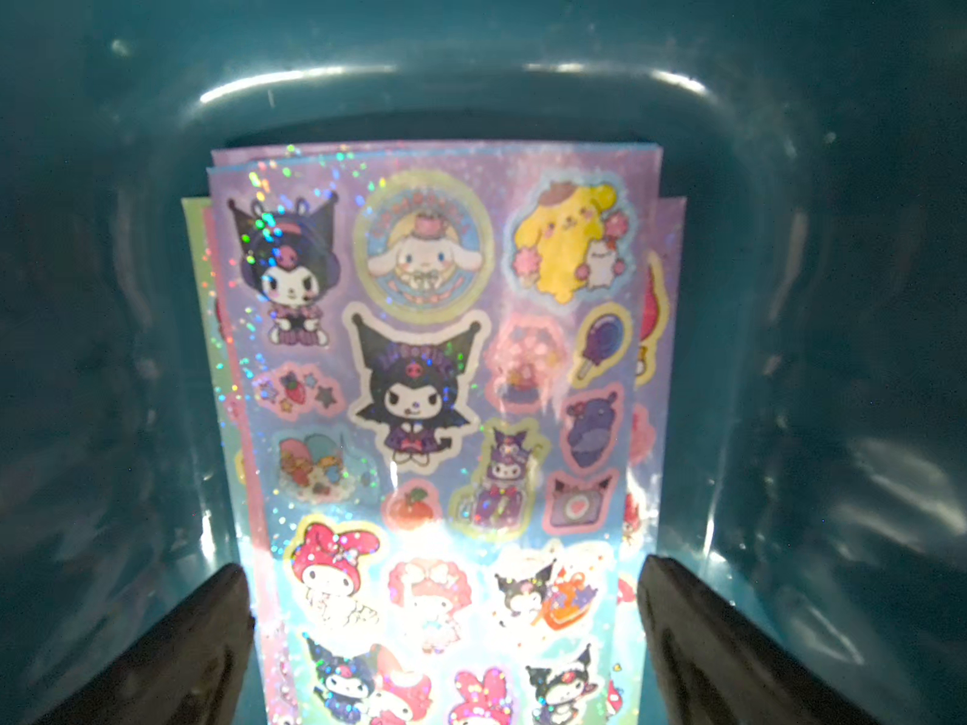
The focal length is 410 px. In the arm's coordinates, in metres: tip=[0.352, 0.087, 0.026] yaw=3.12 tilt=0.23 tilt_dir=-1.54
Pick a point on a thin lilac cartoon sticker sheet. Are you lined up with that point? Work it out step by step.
Thin lilac cartoon sticker sheet: pixel (427, 277)
Going straight down, the gripper lands at: (450, 582)
Error right in the image: about -0.004 m
Error up in the image: about 0.067 m
Image right, in the arm's axes = (cos(yaw), sin(yaw)) = (cos(3.12), sin(3.12)) = (-1.000, 0.022)
Image up, in the arm's axes = (-sin(yaw), cos(yaw)) = (-0.022, -1.000)
Move = error right * image right + error up * image up = -0.004 * (-1.000, 0.022) + 0.067 * (-0.022, -1.000) = (0.003, -0.067) m
Target = tip + move = (0.352, 0.087) + (0.003, -0.067) = (0.355, 0.020) m
Length of the move = sqrt(0.003^2 + (-0.067)^2) = 0.067 m
Lined up (within 0.02 m)? 0.067 >= 0.02, so no
